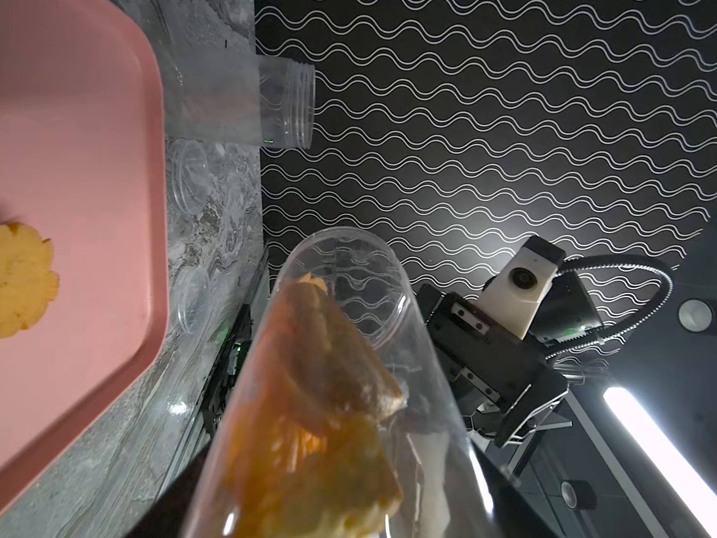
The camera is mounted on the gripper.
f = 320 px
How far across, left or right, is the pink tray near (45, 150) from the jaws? left by 14.4 cm
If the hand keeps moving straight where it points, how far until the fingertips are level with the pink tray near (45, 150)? 10.2 cm
